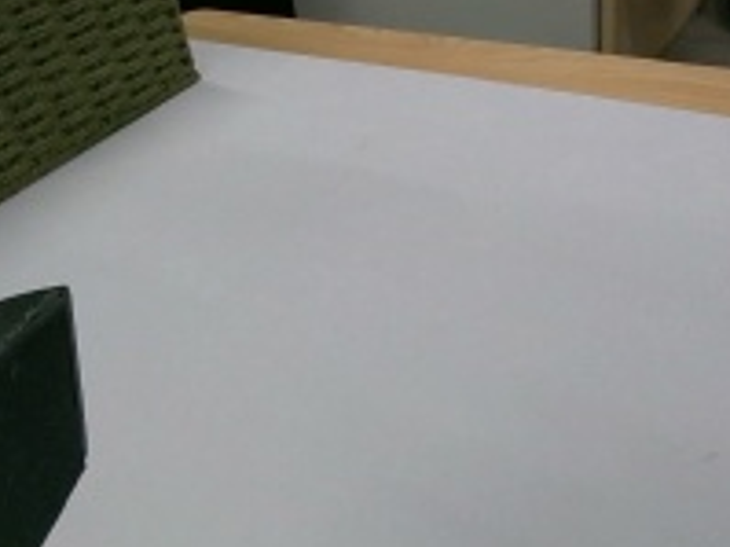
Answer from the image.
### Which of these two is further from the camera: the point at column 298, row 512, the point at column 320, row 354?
The point at column 320, row 354

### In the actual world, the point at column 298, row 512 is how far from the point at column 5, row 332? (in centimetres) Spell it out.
Twenty-one centimetres

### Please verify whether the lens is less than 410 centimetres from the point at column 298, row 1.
Yes

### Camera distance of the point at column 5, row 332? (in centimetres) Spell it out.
Eight centimetres

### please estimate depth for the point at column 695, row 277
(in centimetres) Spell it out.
Thirty-three centimetres

